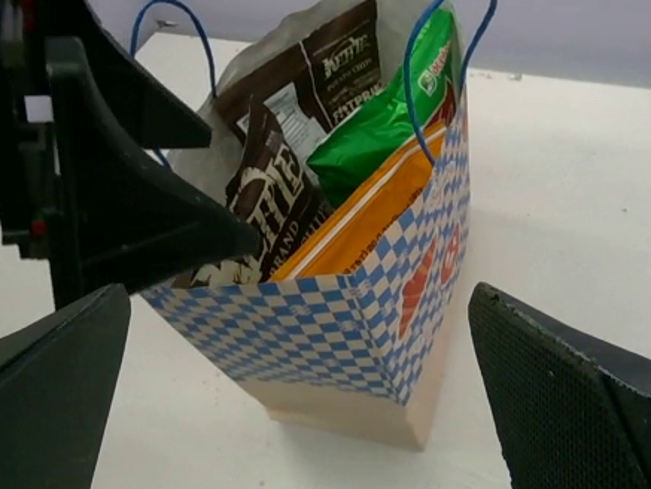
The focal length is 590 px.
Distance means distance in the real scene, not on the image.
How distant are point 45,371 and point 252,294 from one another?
0.247m

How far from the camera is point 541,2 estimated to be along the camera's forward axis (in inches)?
28.01

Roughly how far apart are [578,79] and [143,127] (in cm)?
62.8

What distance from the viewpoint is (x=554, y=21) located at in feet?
2.381

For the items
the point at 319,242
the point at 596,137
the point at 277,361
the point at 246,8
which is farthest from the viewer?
the point at 246,8

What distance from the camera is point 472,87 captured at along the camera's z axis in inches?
30.31

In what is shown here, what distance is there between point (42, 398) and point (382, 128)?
365mm

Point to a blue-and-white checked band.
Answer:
(319,322)

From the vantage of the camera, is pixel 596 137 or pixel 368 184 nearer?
pixel 368 184

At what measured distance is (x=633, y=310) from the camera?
0.557 m

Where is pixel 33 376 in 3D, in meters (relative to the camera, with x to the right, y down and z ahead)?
(-0.048, 0.022, 0.096)

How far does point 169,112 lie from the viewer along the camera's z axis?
0.977ft

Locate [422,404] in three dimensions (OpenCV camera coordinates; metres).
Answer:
(0.081, 0.133, 0.502)

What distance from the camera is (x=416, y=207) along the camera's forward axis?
1.143 feet

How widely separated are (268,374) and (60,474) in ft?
1.189

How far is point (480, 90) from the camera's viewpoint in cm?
76.5

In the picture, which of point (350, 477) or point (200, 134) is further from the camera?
point (350, 477)

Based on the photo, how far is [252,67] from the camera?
46.8 centimetres
